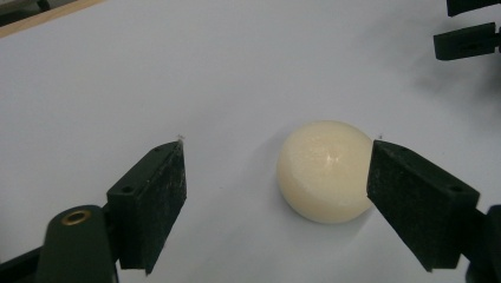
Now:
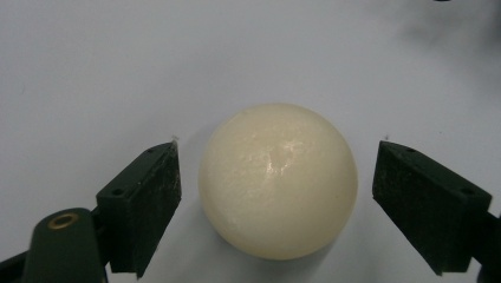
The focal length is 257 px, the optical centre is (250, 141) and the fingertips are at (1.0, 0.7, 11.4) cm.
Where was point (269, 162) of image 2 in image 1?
[328, 154]
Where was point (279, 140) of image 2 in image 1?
[334, 141]
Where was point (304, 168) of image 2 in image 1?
[351, 158]
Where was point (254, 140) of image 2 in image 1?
[318, 140]
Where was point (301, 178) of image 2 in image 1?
[349, 165]
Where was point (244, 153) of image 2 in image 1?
[312, 148]
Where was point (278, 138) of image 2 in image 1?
[333, 140]
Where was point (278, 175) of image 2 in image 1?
[334, 162]
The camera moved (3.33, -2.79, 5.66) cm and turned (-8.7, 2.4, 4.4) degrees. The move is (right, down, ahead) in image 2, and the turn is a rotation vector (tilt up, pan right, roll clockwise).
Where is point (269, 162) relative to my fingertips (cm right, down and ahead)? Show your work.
Same point in image 1: (328, 154)
Lens distortion: small
Corrected for the turn = (328, 154) rotated by (8.7, -2.4, -4.4) degrees = (316, 109)
Shift in y = 109 - 162 = -53 px
Pixels from centre = 109 - 141 = -32 px
Depth = (focal length * move down - pixels from centre * move ahead) / shift = (257 * (-2.79) - (-32) * 5.66) / (-53) = (-717.03 - (-181.12)) / (-53) = -535.91 / (-53) = 10.1 cm
Right of the camera = (x - centre x) * depth / focal length = (269 - 250) * 10.1 / 257 = 0.7 cm
Down from the camera = (y - centre y) * depth / focal length = (162 - 141) * 10.1 / 257 = 0.8 cm
Offset = (right, down, depth) - fingertips = (0.7, 0.8, 10.1) - (1.0, 0.7, 11.4) = (-0.3, 0.1, -1.3) cm
Would closing now pinch that exact spot? yes
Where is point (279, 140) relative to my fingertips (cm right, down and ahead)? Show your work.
Same point in image 1: (334, 141)
Lens distortion: small
Corrected for the turn = (334, 141) rotated by (8.7, -2.4, -4.4) degrees = (322, 96)
Shift in y = 96 - 140 = -44 px
Pixels from centre = 96 - 141 = -45 px
Depth = (focal length * move down - pixels from centre * move ahead) / shift = (257 * (-2.79) - (-45) * 5.66) / (-44) = (-717.03 - (-254.7)) / (-44) = -462.33 / (-44) = 10.5 cm
Right of the camera = (x - centre x) * depth / focal length = (279 - 250) * 10.5 / 257 = 1.2 cm
Down from the camera = (y - centre y) * depth / focal length = (140 - 141) * 10.5 / 257 = 0.0 cm
Offset = (right, down, depth) - fingertips = (1.2, 0.0, 10.5) - (1.0, 0.7, 11.4) = (0.2, -0.7, -0.9) cm
Would closing now pinch that exact spot? yes
